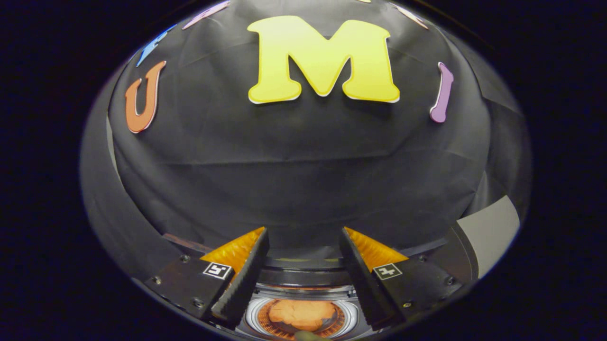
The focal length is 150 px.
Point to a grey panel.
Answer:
[491, 232]

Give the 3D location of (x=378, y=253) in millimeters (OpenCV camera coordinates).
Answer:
(55, 73, 93)

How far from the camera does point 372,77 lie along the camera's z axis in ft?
0.889

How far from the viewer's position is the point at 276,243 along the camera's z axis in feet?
2.122

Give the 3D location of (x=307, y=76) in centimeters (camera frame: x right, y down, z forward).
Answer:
(-0.2, -24.1, 27.1)

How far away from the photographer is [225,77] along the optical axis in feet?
0.835

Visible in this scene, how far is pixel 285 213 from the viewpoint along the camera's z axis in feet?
1.725

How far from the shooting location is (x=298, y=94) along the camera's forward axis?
0.296 metres

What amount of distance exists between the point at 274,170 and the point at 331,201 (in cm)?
22.7

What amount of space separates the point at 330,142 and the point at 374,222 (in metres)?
0.475

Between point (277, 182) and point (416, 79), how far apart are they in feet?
1.853

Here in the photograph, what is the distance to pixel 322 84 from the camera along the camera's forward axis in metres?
0.284

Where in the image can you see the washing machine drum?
(303,316)

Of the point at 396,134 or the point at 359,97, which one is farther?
the point at 396,134

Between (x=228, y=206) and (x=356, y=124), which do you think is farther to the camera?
(x=228, y=206)

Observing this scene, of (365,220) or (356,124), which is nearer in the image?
(356,124)

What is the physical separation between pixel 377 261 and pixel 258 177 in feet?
1.312

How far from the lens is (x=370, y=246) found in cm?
10.7

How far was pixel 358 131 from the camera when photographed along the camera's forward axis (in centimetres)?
36.9
